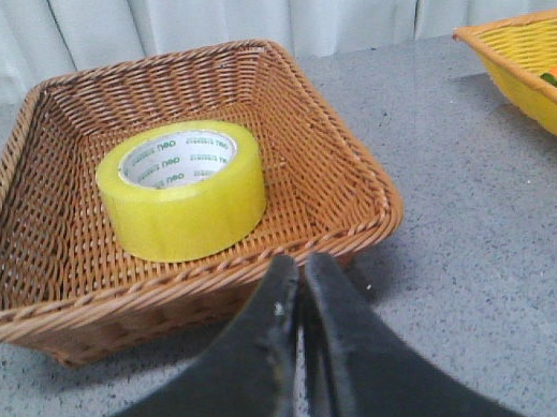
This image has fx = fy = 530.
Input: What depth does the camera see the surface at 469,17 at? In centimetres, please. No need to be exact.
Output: around 70 centimetres
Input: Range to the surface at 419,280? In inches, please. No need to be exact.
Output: around 13 inches
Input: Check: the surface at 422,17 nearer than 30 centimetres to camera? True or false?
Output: false
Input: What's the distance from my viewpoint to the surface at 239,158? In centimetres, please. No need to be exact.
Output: around 35 centimetres
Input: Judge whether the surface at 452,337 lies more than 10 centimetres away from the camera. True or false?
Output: true
